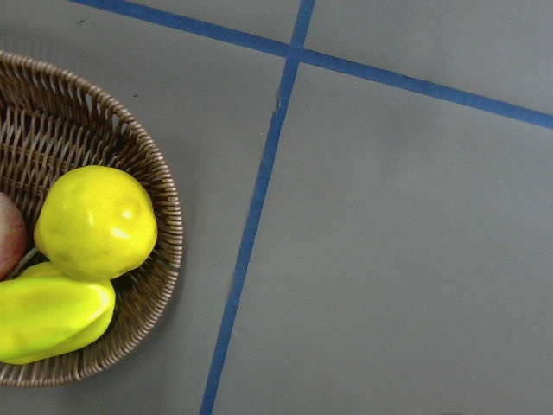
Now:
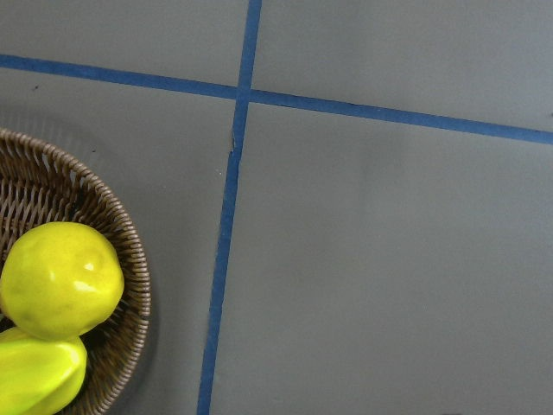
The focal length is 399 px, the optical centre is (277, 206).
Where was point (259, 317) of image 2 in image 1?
[282, 281]
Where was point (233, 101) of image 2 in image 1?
[283, 59]
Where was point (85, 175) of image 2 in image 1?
[129, 121]
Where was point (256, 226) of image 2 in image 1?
[290, 191]
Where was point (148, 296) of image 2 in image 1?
[180, 249]
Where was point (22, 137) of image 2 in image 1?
[68, 75]
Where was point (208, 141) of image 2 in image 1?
[253, 99]
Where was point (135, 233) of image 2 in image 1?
[173, 186]
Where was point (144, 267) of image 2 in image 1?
[179, 221]
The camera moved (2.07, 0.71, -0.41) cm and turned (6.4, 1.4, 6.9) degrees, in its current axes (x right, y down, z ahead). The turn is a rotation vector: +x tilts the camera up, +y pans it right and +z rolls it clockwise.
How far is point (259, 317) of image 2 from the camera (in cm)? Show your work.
Same point in image 1: (282, 281)
Lens distortion: small
With the camera's turn undone = (282, 281) rotated by (-6.4, -1.4, -6.9) degrees = (284, 328)
Parallax in x = 284 - 259 = 25 px
Pixels from centre = 284 - 277 = 7 px
Depth = (focal length * move right - pixels from centre * move ahead) / parallax = (399 * 2.07 - 7 * (-0.41)) / 25 = (825.93 - (-2.87)) / 25 = 828.8 / 25 = 33.2 cm
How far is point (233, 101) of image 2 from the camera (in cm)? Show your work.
Same point in image 1: (283, 59)
Lens distortion: small
With the camera's turn undone = (283, 59) rotated by (-6.4, -1.4, -6.9) degrees = (259, 109)
Parallax in x = 259 - 233 = 26 px
Pixels from centre = 259 - 277 = -18 px
Depth = (focal length * move right - pixels from centre * move ahead) / parallax = (399 * 2.07 - (-18) * (-0.41)) / 26 = (825.93 - 7.38) / 26 = 818.55 / 26 = 31.5 cm
